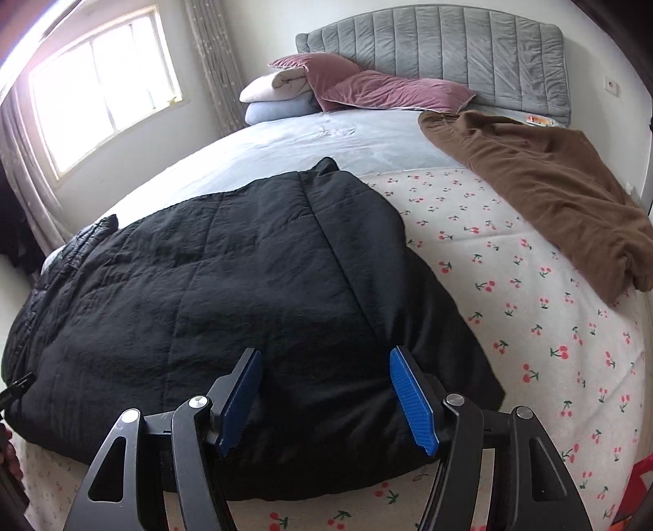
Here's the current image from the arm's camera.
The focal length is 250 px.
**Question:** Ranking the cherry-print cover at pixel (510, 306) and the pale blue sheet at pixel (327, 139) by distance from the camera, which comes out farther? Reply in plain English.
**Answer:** Between the cherry-print cover at pixel (510, 306) and the pale blue sheet at pixel (327, 139), the more distant from the lens is the pale blue sheet.

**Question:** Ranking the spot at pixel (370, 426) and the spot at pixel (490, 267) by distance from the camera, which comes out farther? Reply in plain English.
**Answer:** Between the spot at pixel (370, 426) and the spot at pixel (490, 267), the more distant from the lens is the spot at pixel (490, 267).

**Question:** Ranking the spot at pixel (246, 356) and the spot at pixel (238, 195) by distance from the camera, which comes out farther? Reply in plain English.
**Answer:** Between the spot at pixel (246, 356) and the spot at pixel (238, 195), the more distant from the lens is the spot at pixel (238, 195).

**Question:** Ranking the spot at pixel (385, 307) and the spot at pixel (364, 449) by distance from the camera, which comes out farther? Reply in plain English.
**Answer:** Between the spot at pixel (385, 307) and the spot at pixel (364, 449), the more distant from the lens is the spot at pixel (385, 307).

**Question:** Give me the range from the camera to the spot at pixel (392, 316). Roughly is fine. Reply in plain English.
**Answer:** From where the picture was taken, the spot at pixel (392, 316) is about 12 cm away.

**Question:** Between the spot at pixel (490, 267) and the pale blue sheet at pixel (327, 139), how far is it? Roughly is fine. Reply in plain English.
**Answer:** A string stretched from the pale blue sheet at pixel (327, 139) to the spot at pixel (490, 267) would measure 58 cm.

